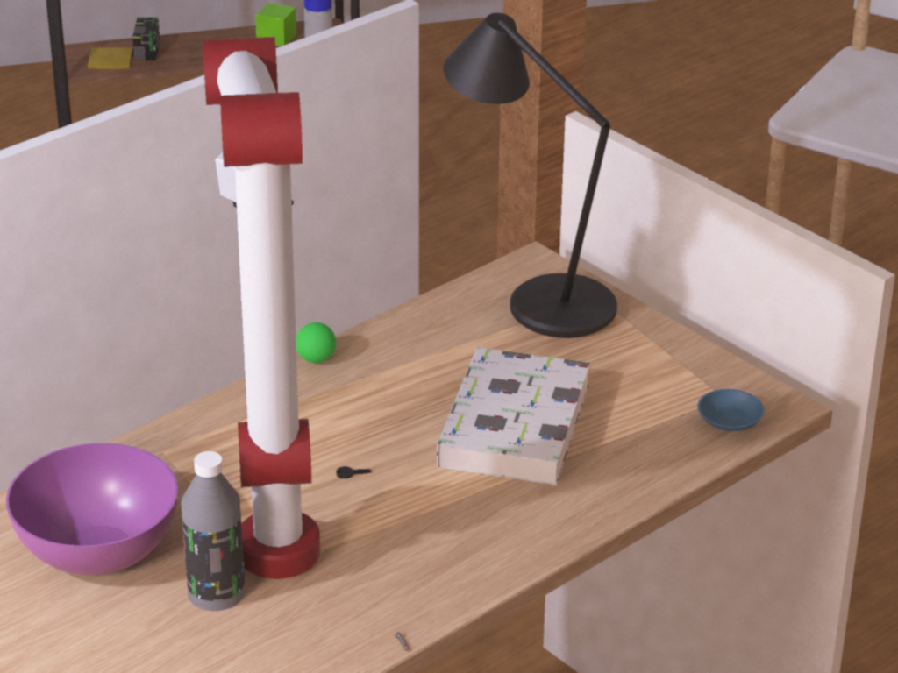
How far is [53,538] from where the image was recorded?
8.720 feet

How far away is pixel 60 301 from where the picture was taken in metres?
3.046

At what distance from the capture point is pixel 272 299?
2.398 meters

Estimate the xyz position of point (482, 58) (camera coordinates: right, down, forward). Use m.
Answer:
(0.044, -0.364, 2.955)

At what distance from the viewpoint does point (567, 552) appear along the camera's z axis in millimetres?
2658

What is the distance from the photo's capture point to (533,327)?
119.48 inches

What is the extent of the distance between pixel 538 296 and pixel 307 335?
34.0 cm

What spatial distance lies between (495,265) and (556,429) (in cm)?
45.0

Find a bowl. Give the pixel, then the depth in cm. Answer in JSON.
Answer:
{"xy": [730, 409], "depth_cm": 289.4}

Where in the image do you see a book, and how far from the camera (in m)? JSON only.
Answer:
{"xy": [514, 415], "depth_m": 2.824}

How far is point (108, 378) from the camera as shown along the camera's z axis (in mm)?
3166

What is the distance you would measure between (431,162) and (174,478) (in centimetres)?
253.8

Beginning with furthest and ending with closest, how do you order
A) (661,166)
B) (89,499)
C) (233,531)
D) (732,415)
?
(661,166) > (732,415) > (89,499) > (233,531)

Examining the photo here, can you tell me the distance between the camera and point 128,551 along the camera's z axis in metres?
2.553

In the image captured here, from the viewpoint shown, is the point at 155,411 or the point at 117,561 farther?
the point at 155,411

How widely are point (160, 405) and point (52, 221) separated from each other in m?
0.395

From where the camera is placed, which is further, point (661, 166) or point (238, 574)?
point (661, 166)

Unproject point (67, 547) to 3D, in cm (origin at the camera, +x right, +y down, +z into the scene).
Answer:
(-42.6, 23.6, 252.9)

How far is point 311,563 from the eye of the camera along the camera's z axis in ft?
8.598
